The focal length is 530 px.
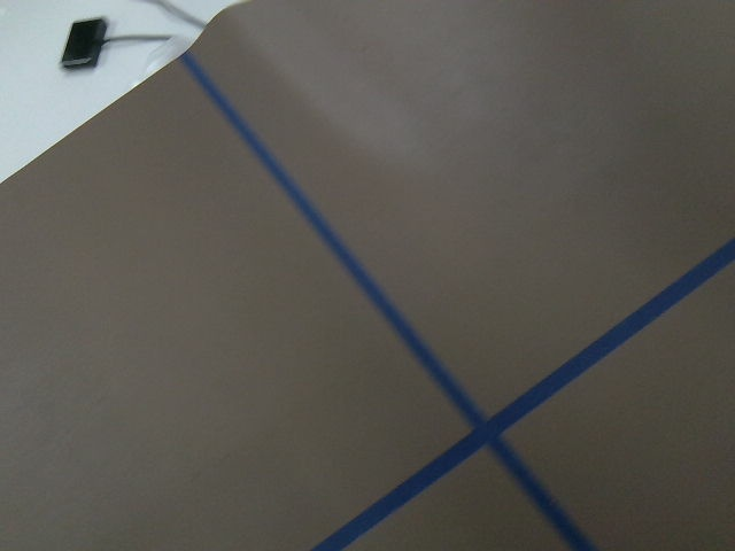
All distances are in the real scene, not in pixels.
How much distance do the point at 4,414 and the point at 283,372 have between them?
217 millimetres

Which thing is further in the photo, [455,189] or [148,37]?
[148,37]

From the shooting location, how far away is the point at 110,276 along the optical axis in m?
0.397

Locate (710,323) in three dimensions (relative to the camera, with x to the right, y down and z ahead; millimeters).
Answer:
(188, 25, 291)

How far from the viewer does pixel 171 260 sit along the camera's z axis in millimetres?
387

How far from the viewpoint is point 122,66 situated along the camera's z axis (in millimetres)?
581

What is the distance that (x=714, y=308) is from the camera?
29.3 cm

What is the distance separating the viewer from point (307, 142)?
38.8 cm

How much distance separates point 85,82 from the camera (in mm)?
588

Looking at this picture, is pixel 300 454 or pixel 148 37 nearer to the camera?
pixel 300 454

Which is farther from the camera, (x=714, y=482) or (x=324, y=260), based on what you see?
(x=324, y=260)

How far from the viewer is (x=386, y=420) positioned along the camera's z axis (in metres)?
0.319

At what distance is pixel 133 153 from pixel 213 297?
0.493 ft

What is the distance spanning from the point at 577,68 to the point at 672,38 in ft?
0.201

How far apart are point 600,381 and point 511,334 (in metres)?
0.054

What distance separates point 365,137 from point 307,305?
0.127 m

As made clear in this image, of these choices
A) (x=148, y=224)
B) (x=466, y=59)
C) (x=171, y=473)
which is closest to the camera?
(x=171, y=473)

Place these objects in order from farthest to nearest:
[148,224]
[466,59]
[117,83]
[117,83] > [148,224] > [466,59]

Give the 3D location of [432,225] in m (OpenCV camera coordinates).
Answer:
(0.042, -0.034, 0.347)

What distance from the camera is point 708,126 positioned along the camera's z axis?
32.2 cm

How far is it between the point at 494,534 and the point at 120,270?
31.0 centimetres

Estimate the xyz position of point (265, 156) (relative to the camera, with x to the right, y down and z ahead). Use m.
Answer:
(-0.076, -0.090, 0.396)

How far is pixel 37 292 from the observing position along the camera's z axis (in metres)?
0.408
